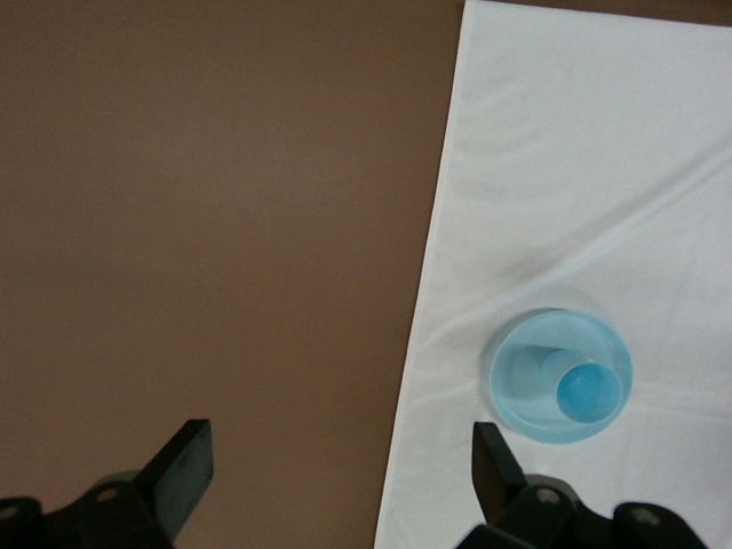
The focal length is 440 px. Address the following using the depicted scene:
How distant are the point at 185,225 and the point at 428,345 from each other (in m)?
0.37

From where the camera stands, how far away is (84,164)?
59.7 cm

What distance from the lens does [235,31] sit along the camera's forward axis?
56.2 cm

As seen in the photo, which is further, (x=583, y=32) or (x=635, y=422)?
(x=635, y=422)

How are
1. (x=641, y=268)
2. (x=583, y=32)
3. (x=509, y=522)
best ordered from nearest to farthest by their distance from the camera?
(x=509, y=522), (x=583, y=32), (x=641, y=268)

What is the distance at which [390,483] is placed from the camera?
0.64m

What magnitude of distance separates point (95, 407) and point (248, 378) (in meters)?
0.24

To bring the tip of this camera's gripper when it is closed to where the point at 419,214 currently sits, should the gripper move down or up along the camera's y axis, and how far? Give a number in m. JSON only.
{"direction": "up", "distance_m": 0.147}

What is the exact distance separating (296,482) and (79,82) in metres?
0.63

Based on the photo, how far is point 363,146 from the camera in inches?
22.55

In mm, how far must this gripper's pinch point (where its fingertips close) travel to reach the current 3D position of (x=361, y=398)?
469

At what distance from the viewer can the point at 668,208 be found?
0.56 meters

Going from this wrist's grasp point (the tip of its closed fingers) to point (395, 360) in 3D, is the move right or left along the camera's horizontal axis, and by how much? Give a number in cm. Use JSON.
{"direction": "right", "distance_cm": 4.5}

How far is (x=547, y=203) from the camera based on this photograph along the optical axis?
56.9 cm

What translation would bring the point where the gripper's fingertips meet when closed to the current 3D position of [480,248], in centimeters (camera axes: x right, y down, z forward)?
(15.6, -10.3, 41.8)

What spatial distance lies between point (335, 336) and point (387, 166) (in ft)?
0.78

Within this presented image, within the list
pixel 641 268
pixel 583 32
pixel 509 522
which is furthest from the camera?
pixel 641 268

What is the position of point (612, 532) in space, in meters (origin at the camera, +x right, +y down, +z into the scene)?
(0.053, 0.056, 0.097)

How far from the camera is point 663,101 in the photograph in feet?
1.78

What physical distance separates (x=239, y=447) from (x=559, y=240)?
1.746ft

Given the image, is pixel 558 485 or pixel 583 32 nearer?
pixel 558 485

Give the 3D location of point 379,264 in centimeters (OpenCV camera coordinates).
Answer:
(1.3, -2.0, 59.3)

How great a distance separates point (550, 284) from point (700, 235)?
19.7 centimetres

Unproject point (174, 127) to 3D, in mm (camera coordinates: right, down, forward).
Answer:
(-258, -201, 583)

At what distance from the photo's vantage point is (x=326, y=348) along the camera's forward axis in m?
0.61

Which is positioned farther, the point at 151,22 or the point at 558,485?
the point at 151,22

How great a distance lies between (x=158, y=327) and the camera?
624 mm
